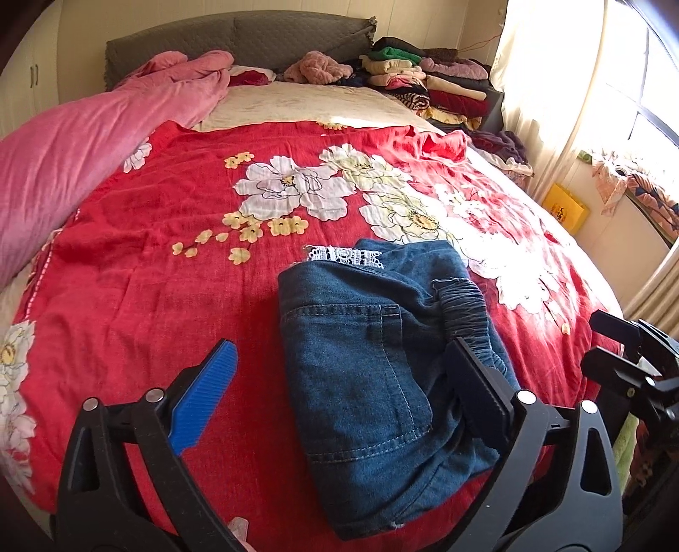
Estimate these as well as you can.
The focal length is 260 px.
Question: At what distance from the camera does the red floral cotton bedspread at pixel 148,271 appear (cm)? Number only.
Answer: 21.9

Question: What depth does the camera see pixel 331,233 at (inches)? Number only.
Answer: 11.2

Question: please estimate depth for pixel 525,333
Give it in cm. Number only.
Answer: 22.6

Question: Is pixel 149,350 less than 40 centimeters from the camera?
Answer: Yes.

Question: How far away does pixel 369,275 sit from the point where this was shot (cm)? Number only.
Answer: 19.0

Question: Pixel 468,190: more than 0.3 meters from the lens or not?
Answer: Yes.

